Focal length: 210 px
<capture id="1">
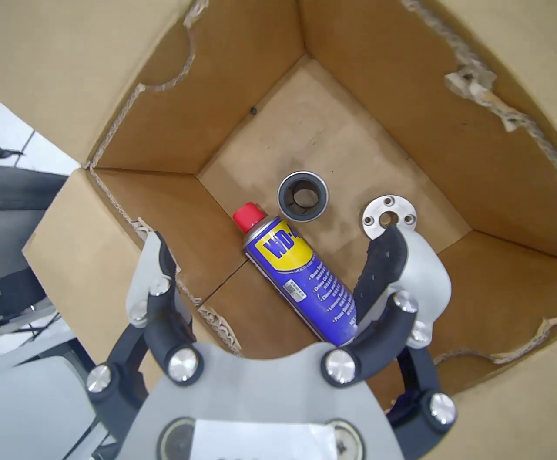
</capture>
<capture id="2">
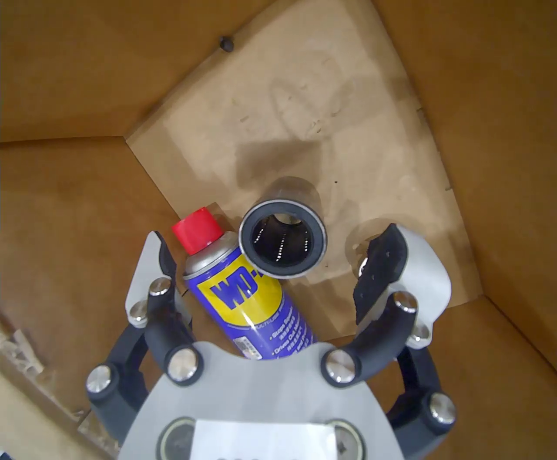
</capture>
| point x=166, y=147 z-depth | 182 millimetres |
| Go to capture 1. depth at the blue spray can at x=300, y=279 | 227 millimetres |
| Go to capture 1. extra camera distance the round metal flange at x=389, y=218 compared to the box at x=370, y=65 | 75 millimetres |
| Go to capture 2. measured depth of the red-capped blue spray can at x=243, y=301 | 152 millimetres |
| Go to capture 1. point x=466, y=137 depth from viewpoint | 135 millimetres |
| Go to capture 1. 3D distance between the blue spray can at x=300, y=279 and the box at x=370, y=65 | 210 millimetres |
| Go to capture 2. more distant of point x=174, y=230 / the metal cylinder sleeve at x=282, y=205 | Point x=174, y=230 |
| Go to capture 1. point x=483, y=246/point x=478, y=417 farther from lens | Point x=483, y=246 |
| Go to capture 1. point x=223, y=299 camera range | 184 millimetres |
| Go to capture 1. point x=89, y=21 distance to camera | 117 millimetres |
